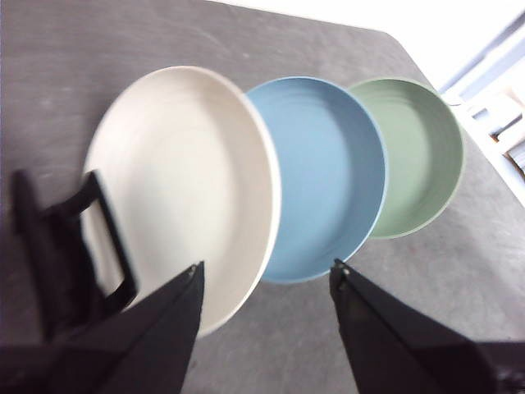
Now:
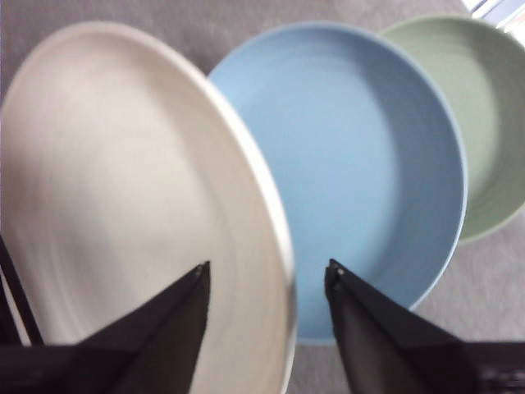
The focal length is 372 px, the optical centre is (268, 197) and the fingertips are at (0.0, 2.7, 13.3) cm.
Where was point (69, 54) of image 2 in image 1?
[162, 79]
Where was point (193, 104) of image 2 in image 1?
[237, 117]
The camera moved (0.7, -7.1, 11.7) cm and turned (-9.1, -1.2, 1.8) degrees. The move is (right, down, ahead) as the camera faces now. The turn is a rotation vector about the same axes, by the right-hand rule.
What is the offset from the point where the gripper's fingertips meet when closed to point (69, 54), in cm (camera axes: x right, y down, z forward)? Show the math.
Match in image 1: (162, 79)
Lens distortion: small
Without the rotation = (162, 79) rotated by (9.1, 1.2, -1.8) degrees = (159, 14)
Parallax in x = 159 − 69 = 90 px
Pixels from centre = 159 − 268 = -109 px
Depth = (focal length × move right − pixels from centre × move ahead) ÷ parallax = (372 × 0.7 − (-109) × 11.7) ÷ 90 = (260.4 − (-1275.3)) ÷ 90 = 1535.7 ÷ 90 = 17.1 cm
Right of the camera = (x − centre x) × depth ÷ focal length = (69 − 268) × 17.1 ÷ 372 = -9.1 cm
Down from the camera = (y − centre y) × depth ÷ focal length = (54 − 197) × 17.1 ÷ 372 = -6.6 cm
Offset = (right, down, depth) − fingertips = (-9.1, -6.6, 17.1) − (0.0, 2.7, 13.3) = (-9.1, -9.3, 3.8) cm
Between the fingers? no
